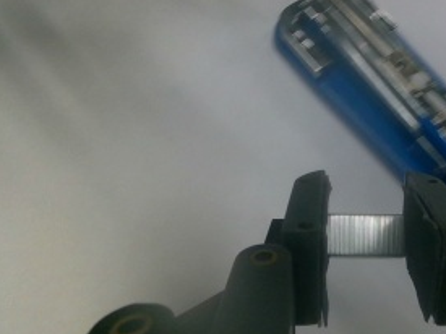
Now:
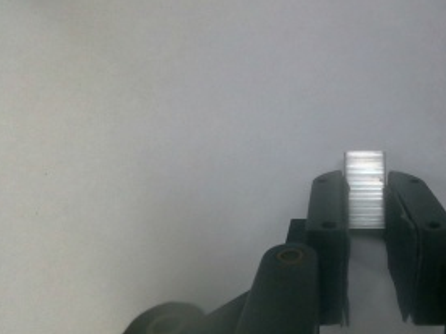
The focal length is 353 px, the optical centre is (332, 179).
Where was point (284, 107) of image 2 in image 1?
hidden
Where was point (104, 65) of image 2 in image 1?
[102, 222]
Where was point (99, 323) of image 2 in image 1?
out of view
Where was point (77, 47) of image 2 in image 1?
[83, 203]
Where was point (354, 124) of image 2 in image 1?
hidden
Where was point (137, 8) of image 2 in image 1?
[137, 177]
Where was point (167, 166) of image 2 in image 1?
hidden
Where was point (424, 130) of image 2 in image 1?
[343, 315]
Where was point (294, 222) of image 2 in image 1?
on the gripper
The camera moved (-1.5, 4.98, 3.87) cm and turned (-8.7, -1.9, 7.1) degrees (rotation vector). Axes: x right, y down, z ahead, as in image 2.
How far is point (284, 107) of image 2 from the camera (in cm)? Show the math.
Same point in image 1: hidden, so can't triangulate
Depth ≈ 12.2 cm
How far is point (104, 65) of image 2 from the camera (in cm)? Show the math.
Same point in image 1: (102, 222)
Lens distortion: small
With the camera's turn undone = (102, 222) rotated by (8.7, 1.9, -7.1) degrees = (125, 194)
Shift in y = 194 - 65 = 129 px
Pixels from centre = 194 - 179 = 15 px
Depth = (focal length * move down - pixels from centre * move ahead) / shift = (353 * 4.98 - 15 * 3.87) / 129 = (1757.94 - 58.05) / 129 = 1699.89 / 129 = 13.2 cm
